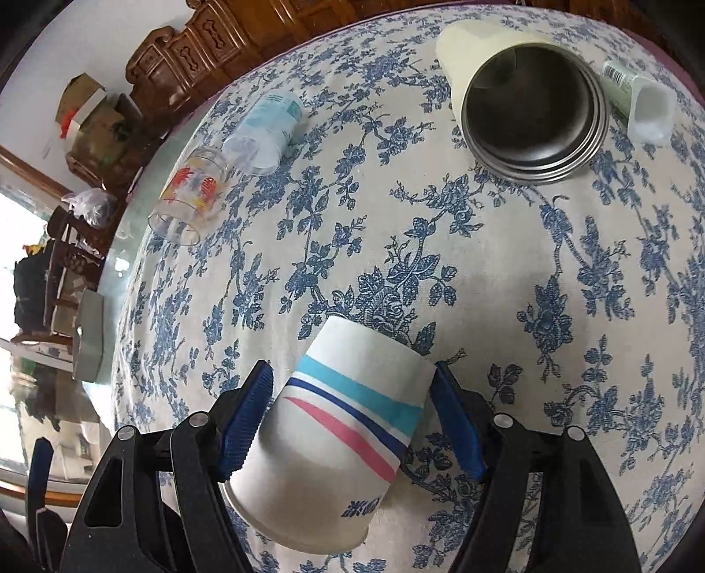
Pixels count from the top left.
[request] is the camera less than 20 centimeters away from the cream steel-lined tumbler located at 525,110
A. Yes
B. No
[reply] A.
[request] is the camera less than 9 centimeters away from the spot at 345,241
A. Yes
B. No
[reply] B.
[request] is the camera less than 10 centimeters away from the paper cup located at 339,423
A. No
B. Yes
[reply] B.
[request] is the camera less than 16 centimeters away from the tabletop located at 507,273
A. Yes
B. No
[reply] A.
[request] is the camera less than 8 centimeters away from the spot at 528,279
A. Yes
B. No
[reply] B.
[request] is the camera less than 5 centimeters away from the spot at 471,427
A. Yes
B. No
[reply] B.
